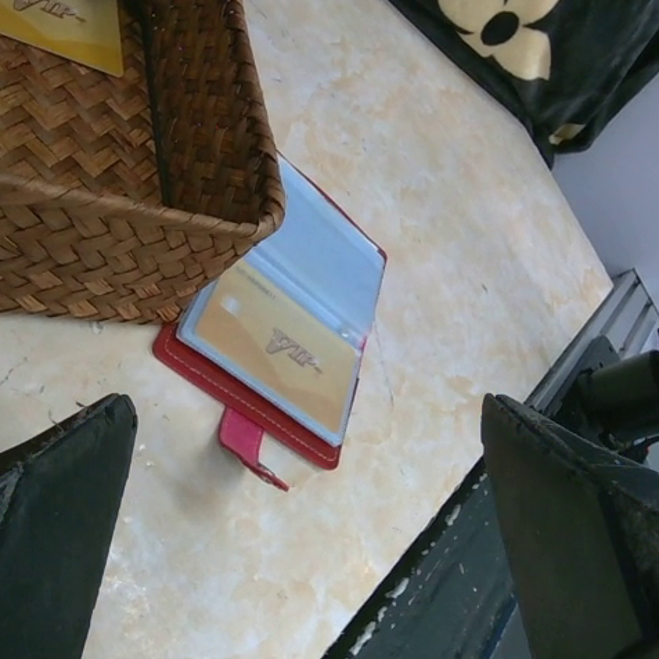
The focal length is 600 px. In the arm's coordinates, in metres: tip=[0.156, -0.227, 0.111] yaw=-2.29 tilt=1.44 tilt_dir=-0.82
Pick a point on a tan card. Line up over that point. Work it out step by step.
Tan card: pixel (254, 324)
Where the gripper would land: (132, 499)
Offset right in the image ~ 0.040 m
Offset up in the image ~ 0.086 m
Image right, in the arm's axes = (cos(yaw), sin(yaw)) = (cos(-2.29), sin(-2.29)) = (-0.659, -0.752)
Image up, in the arm's axes = (-sin(yaw), cos(yaw)) = (0.752, -0.659)
Move = offset right * image right + offset up * image up = 0.040 * (-0.659, -0.752) + 0.086 * (0.752, -0.659) = (0.038, -0.087) m
New position = tip + move = (0.156, -0.227) + (0.038, -0.087) = (0.194, -0.314) m
Length of the move = sqrt(0.038**2 + (-0.087)**2) = 0.095 m
Lined up to begin with (within 0.02 m)? 0.095 >= 0.02, so no
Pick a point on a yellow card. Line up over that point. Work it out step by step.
Yellow card: pixel (69, 28)
Where the gripper would land: (132, 499)
Offset right in the image ~ -0.072 m
Offset up in the image ~ 0.208 m
Image right, in the arm's axes = (cos(yaw), sin(yaw)) = (cos(-2.29), sin(-2.29)) = (-0.659, -0.752)
Image up, in the arm's axes = (-sin(yaw), cos(yaw)) = (0.752, -0.659)
Move = offset right * image right + offset up * image up = -0.072 * (-0.659, -0.752) + 0.208 * (0.752, -0.659) = (0.204, -0.083) m
New position = tip + move = (0.156, -0.227) + (0.204, -0.083) = (0.360, -0.310) m
Length of the move = sqrt(0.204**2 + (-0.083)**2) = 0.220 m
Lined up to begin with (within 0.02 m)? 0.220 >= 0.02, so no
